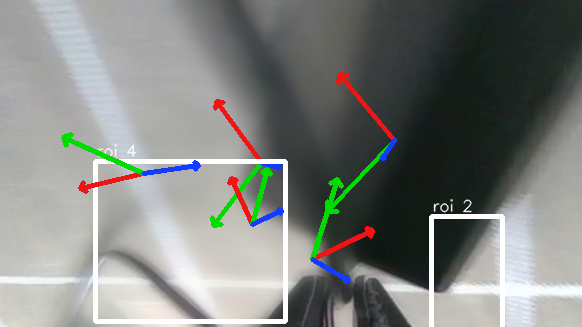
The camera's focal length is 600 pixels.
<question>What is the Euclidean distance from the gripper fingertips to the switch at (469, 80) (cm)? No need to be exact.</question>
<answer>6 centimeters</answer>
